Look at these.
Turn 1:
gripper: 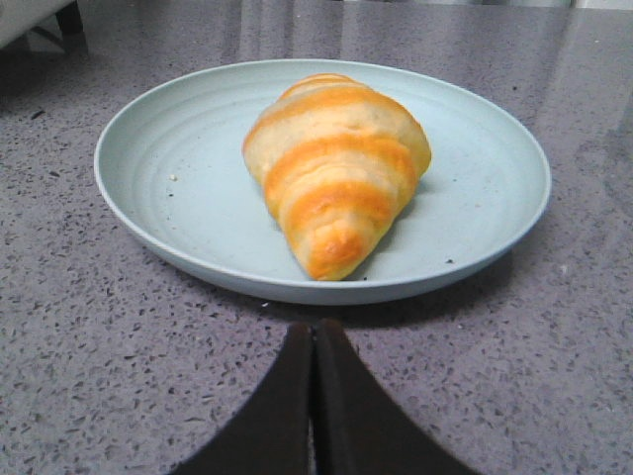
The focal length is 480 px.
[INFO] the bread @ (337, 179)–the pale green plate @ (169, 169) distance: 10 centimetres
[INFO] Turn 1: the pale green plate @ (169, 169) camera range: 24 centimetres
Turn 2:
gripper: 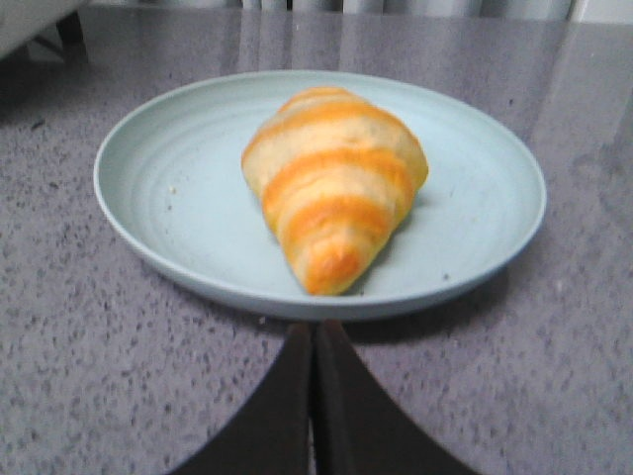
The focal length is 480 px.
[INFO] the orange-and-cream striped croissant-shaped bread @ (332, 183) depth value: 19 centimetres
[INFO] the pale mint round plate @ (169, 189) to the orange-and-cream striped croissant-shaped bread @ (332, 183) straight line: 9 centimetres
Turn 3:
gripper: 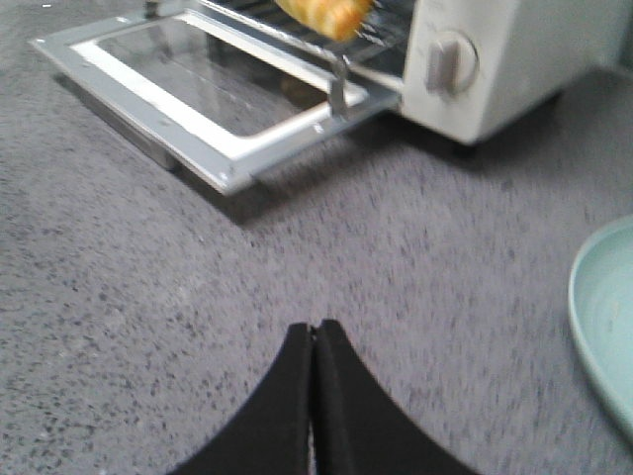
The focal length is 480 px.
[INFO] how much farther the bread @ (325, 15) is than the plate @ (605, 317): 9 centimetres
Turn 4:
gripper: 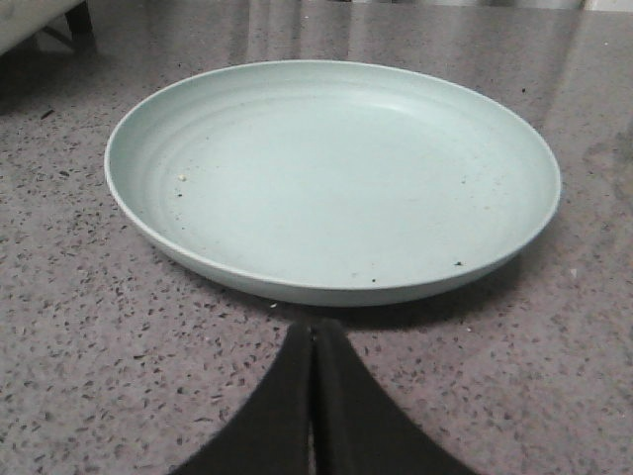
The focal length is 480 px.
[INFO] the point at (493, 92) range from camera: 35 centimetres
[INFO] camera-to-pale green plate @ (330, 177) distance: 24 centimetres
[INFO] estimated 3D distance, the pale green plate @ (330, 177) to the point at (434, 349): 11 centimetres
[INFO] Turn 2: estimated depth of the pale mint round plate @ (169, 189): 24 centimetres
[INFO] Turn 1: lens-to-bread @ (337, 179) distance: 18 centimetres
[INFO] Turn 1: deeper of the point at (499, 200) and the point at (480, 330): The point at (499, 200)
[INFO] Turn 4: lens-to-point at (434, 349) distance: 17 centimetres
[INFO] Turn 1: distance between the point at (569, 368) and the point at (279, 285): 10 centimetres
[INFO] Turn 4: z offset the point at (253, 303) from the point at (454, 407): 3 centimetres
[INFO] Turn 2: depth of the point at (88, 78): 36 centimetres
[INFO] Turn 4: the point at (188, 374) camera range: 15 centimetres
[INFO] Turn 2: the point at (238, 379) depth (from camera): 16 centimetres
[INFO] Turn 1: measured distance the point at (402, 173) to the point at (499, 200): 5 centimetres
